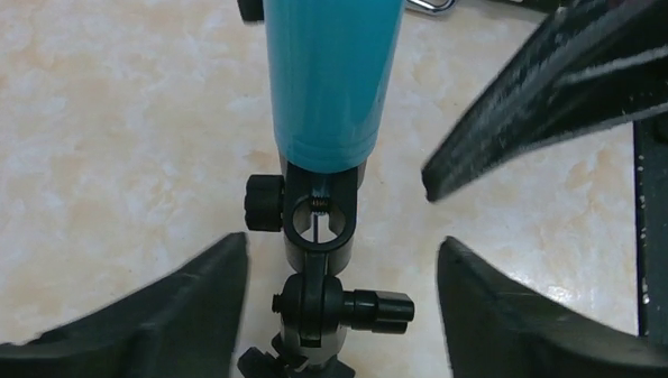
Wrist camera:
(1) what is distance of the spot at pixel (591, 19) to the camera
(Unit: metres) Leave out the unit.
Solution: 0.093
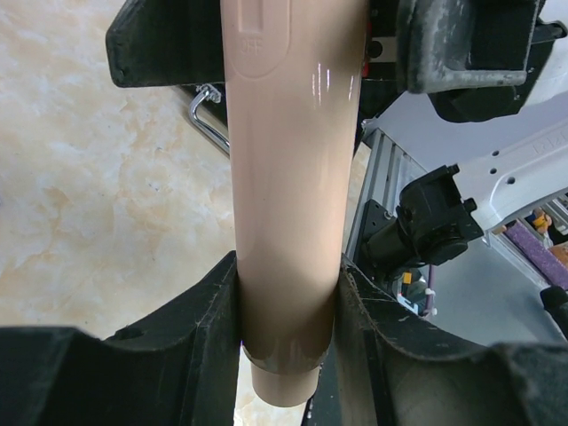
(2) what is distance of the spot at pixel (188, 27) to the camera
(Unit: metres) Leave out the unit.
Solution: 0.108
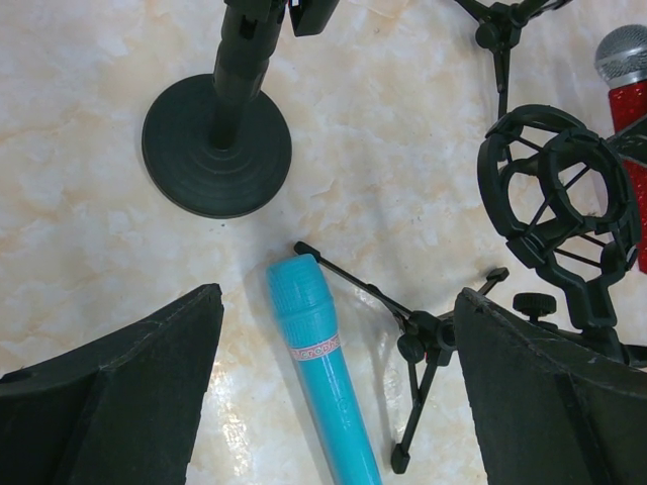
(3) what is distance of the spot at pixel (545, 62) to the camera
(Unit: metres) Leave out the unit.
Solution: 0.450
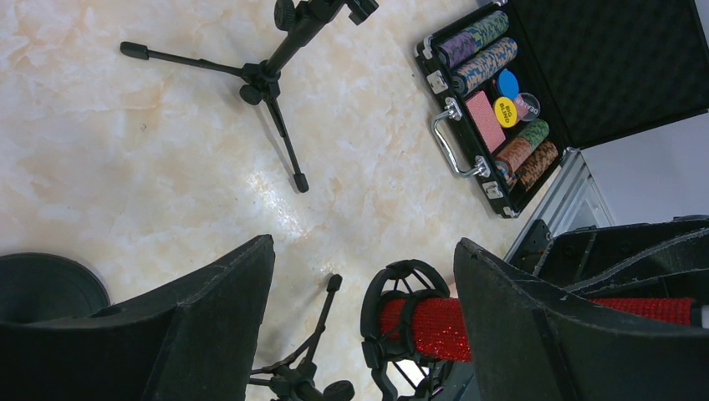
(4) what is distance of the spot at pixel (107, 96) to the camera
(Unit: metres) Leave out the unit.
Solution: 0.317
